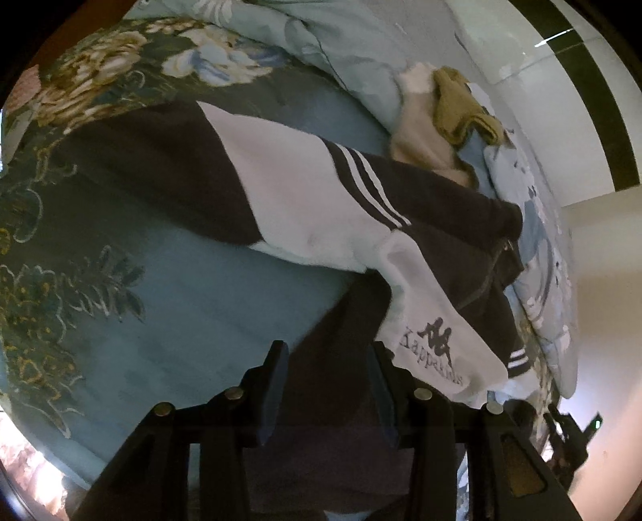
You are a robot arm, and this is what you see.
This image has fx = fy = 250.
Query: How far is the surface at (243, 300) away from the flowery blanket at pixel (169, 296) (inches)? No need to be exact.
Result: approximately 3 inches
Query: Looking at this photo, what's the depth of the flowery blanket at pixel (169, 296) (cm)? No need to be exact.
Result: approximately 18 centimetres
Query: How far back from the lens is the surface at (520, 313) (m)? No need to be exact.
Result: approximately 0.37 metres
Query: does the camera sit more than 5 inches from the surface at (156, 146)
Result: yes
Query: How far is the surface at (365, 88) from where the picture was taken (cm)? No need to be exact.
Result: approximately 26 centimetres
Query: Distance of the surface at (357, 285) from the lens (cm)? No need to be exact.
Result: approximately 24 centimetres
